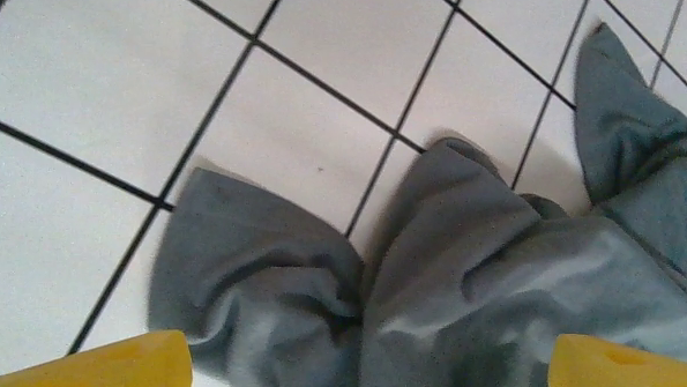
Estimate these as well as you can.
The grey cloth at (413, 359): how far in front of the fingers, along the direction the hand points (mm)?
121 mm
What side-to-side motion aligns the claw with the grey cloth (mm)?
right 26 mm
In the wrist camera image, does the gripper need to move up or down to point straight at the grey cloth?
down
